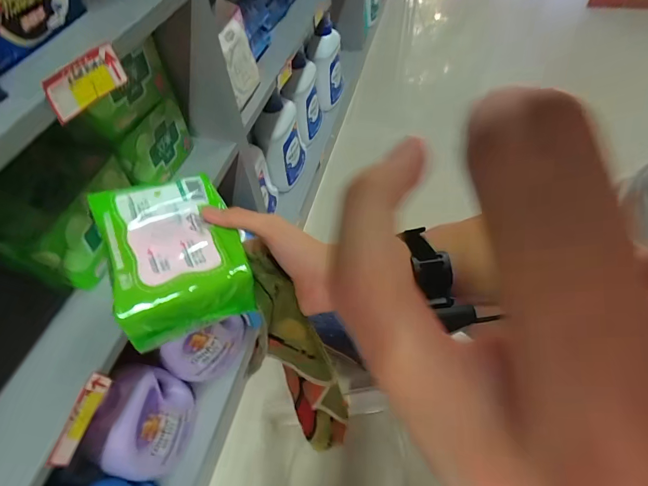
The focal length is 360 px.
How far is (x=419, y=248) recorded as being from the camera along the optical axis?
351mm

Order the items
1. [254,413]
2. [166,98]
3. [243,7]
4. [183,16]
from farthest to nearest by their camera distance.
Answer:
[254,413] → [243,7] → [166,98] → [183,16]

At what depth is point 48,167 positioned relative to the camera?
436mm

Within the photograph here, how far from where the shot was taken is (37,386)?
52.5 centimetres

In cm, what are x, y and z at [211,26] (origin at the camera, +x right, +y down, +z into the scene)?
(-15.7, -30.4, 51.0)

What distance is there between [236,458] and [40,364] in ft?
1.470

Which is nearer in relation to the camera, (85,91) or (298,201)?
(85,91)

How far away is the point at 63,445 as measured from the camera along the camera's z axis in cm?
37.1

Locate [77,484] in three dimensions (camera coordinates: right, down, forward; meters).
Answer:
(-0.365, 0.357, 0.538)

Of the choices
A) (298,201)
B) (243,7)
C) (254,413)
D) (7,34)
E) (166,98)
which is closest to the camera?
(7,34)

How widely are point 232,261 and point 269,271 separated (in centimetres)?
4.6

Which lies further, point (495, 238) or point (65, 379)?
point (65, 379)

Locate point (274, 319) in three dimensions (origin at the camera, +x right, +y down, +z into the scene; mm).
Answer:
(-49, 75, 360)

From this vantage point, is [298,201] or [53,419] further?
[298,201]

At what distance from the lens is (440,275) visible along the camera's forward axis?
13.70 inches

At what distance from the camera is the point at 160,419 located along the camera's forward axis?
606mm

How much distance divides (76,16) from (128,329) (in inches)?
13.26

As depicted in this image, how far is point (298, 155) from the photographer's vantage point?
1098 millimetres

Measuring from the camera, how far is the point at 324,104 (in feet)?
4.459

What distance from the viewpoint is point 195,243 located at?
316mm

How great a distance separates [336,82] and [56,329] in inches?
44.87

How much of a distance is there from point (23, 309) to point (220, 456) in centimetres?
48.7

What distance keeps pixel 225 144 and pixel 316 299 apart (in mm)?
399
